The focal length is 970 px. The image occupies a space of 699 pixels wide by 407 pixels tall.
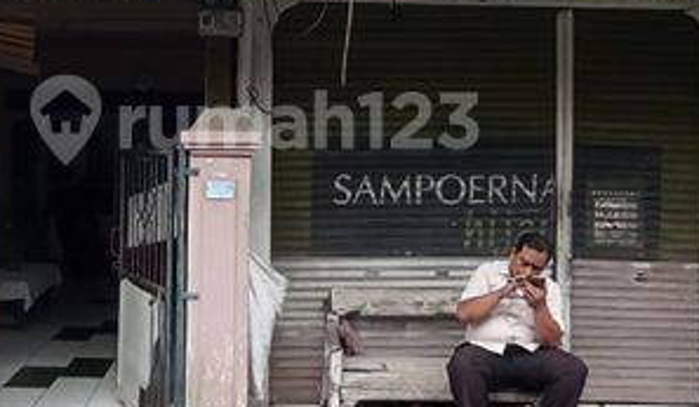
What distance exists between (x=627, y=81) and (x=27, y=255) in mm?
6619

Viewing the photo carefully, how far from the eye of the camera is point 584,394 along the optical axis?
21.5ft

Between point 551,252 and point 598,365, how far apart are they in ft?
2.63

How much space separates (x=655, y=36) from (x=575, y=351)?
210 centimetres

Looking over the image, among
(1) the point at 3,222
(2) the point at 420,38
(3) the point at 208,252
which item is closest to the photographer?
(3) the point at 208,252

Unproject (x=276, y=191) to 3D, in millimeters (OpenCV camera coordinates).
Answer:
(-467, -78, 6082)

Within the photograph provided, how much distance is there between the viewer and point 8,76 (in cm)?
1120

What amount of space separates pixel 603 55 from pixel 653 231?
46.9 inches

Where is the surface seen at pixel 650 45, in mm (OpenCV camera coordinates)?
(1933, -1032, 6428)

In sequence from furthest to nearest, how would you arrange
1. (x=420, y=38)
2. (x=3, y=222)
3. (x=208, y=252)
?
(x=3, y=222), (x=420, y=38), (x=208, y=252)

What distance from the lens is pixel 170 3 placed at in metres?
6.00

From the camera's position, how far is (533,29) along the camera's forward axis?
6.30 meters

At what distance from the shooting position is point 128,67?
34.7 ft

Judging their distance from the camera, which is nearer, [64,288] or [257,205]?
[257,205]

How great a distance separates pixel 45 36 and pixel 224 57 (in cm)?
427

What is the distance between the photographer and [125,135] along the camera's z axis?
27.2 feet

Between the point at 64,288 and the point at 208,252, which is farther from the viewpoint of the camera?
the point at 64,288

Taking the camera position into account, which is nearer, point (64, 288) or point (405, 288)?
point (405, 288)

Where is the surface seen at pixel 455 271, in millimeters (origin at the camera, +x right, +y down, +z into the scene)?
(660, 425, 6345)

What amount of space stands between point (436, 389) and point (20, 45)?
365 centimetres

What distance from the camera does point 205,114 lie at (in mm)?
5314

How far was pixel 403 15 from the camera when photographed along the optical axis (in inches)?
242

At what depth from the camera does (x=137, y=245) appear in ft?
19.8
